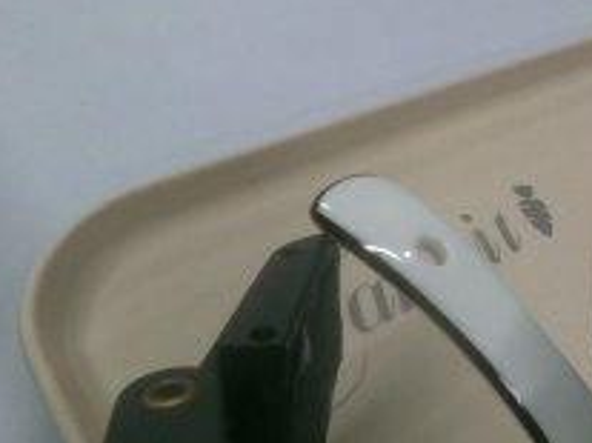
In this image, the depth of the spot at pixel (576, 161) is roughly 184 mm.
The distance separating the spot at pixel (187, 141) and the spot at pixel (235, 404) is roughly 124 mm.
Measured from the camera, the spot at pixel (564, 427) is 80 mm away.
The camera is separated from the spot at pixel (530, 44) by 236 mm.
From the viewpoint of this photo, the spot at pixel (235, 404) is 72 mm away.
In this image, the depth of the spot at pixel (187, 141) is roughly 185 mm.
